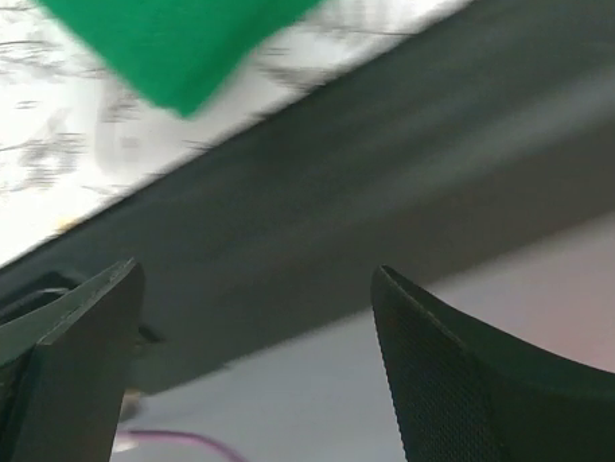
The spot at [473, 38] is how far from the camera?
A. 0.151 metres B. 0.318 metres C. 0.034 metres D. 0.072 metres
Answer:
A
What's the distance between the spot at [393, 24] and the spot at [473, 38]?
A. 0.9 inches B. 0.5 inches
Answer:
A
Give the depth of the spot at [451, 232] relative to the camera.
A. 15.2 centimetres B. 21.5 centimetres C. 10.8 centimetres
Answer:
B
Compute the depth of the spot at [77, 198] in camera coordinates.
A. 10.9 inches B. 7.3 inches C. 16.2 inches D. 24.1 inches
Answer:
B
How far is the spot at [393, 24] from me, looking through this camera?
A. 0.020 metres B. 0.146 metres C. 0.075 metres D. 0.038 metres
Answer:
B
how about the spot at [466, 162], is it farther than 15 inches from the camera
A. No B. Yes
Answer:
A
